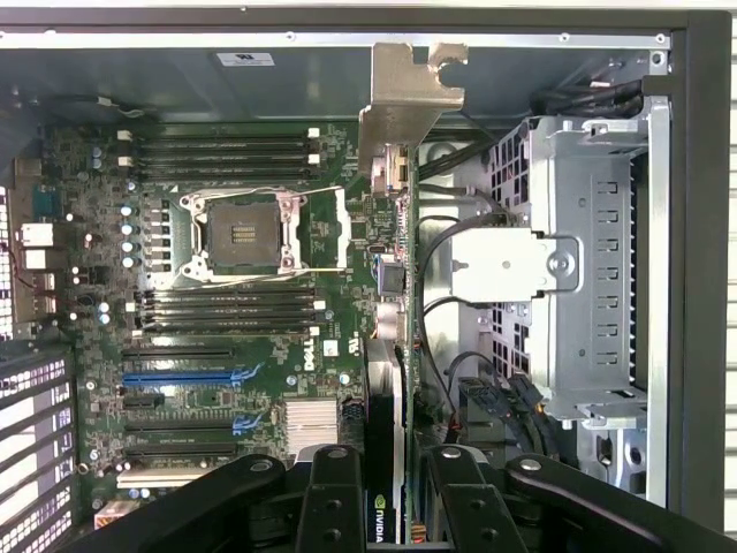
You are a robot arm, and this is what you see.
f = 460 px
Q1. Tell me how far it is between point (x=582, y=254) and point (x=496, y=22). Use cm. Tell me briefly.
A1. roughly 15.4 centimeters

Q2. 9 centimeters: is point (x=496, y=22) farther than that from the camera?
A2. yes

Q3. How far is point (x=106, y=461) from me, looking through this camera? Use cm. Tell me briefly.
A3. 37.2 centimeters from the camera.

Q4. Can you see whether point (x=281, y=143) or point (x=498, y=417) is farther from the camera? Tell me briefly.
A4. Looks like point (x=281, y=143).

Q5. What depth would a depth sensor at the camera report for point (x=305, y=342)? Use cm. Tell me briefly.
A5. It's roughly 37.5 centimeters from the lens.

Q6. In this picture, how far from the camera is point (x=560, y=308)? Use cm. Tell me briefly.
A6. Its depth is about 29.9 centimeters.

